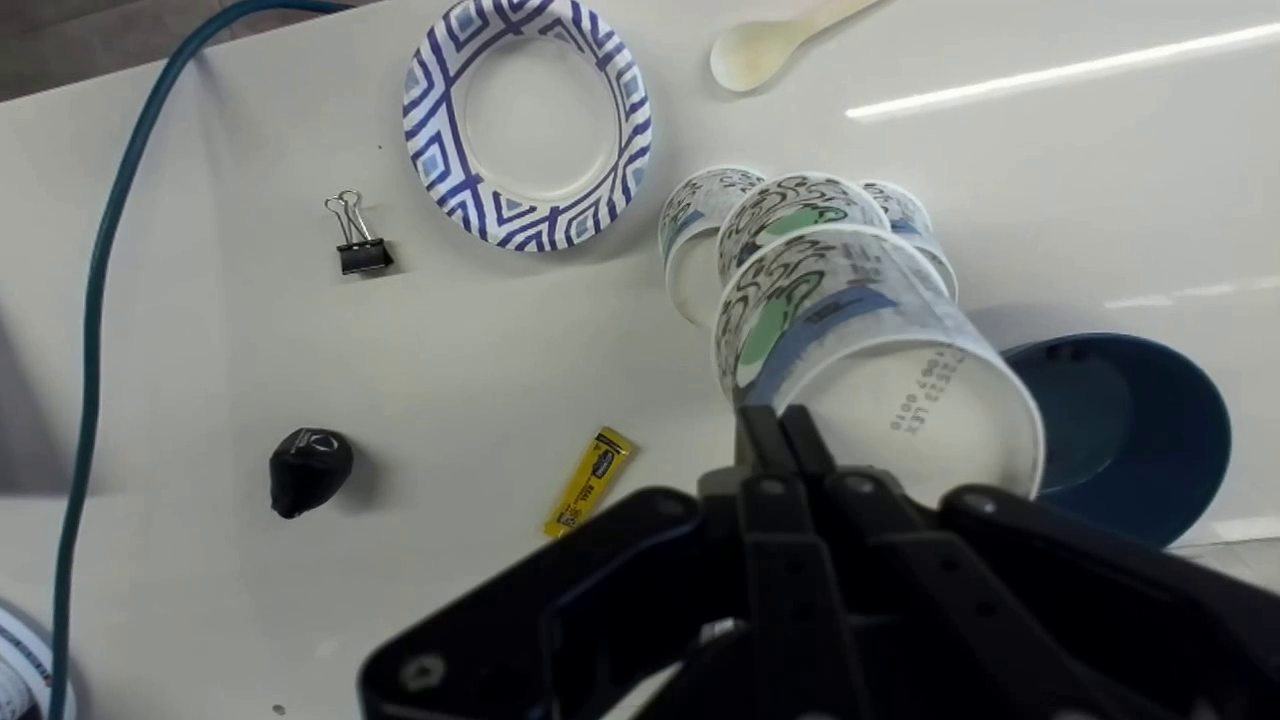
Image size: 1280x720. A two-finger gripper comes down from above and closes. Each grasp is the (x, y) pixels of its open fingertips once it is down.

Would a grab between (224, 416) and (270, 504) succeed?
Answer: No

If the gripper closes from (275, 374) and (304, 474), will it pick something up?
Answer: No

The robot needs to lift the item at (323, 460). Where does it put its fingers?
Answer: [[275, 432], [351, 495]]

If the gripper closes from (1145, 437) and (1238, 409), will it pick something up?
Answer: Yes

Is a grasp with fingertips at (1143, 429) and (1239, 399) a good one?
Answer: Yes

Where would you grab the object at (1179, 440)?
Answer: [[1111, 386], [1242, 374]]

